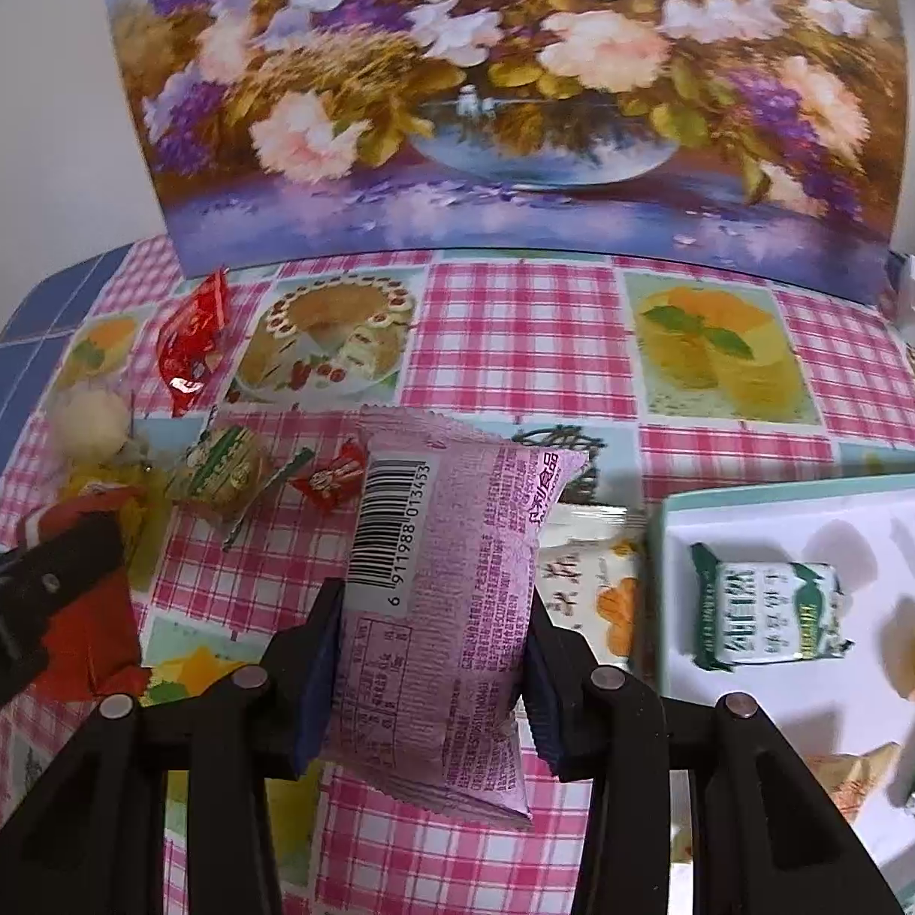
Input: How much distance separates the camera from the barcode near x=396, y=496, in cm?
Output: The depth is 10.4 centimeters.
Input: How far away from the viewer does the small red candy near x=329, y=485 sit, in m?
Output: Maybe 0.206 meters.
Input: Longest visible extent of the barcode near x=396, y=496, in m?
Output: My estimate is 0.036 meters.
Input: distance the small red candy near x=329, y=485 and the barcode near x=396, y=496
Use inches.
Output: Around 4.3 inches, point to point.
